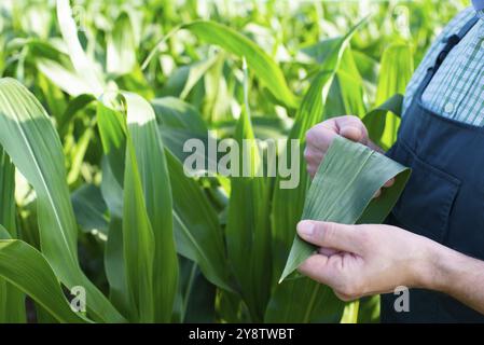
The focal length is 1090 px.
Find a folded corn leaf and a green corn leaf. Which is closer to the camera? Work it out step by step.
Folded corn leaf: pixel (348, 192), depth ≈ 138.0 cm
Green corn leaf: pixel (299, 130), depth ≈ 170.0 cm
Depths: 138.0 < 170.0
Answer: folded corn leaf
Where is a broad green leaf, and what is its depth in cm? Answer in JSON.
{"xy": [249, 220], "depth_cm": 171.6}
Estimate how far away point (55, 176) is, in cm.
151.5
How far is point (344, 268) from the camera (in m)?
1.316
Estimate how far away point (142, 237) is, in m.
1.537
